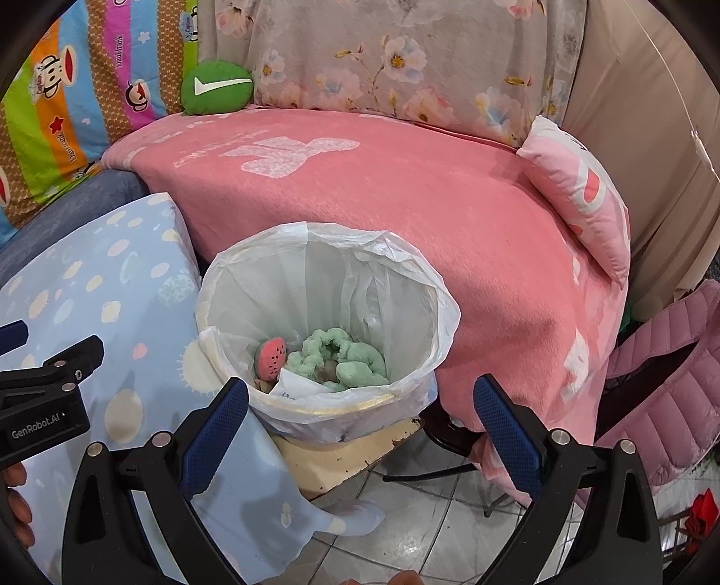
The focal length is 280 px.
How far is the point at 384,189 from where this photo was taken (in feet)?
1.328

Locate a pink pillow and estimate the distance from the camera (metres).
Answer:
(581, 194), 0.397 metres

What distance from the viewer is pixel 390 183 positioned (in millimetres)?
422

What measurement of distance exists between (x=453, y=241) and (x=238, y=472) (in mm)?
329

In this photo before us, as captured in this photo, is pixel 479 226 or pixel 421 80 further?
pixel 421 80

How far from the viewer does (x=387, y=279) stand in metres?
0.348

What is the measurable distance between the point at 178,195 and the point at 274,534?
24.50 inches

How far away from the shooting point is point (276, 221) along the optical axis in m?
0.395

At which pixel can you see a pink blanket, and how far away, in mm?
(405, 189), 413 mm

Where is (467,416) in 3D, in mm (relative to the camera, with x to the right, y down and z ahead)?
(148, 160, 349)

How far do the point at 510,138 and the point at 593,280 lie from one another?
0.516 meters

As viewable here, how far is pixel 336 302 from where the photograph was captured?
0.415m

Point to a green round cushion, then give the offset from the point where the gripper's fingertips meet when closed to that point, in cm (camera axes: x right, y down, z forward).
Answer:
(216,88), offset (-64.3, -98.3, 70.4)

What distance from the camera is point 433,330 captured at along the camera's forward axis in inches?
10.36

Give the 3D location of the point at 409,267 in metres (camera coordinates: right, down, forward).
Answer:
(0.055, -0.041, 0.316)

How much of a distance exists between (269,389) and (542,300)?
39.1 cm

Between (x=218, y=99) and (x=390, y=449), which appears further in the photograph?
(x=218, y=99)

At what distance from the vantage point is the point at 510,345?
0.309m

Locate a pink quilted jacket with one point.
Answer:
(681, 405)

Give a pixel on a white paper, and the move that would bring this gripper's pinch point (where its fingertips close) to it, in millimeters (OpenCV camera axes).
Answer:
[297, 387], offset (-82, 72, 207)

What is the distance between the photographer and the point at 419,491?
75.8 cm

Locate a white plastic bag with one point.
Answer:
(432, 311)

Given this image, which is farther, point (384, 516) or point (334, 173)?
point (334, 173)
